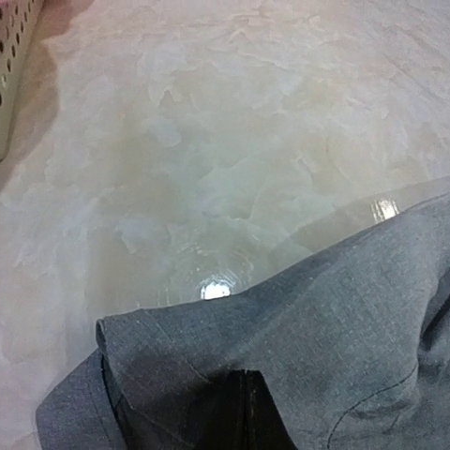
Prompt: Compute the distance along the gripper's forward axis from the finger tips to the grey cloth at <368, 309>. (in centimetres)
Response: The grey cloth at <368, 309>: 2.2 cm.

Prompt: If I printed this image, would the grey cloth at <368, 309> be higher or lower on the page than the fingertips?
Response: In the image, the grey cloth at <368, 309> appears higher than the fingertips.

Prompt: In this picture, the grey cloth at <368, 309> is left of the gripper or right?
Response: I'd say right.

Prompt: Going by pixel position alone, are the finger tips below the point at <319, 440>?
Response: No.

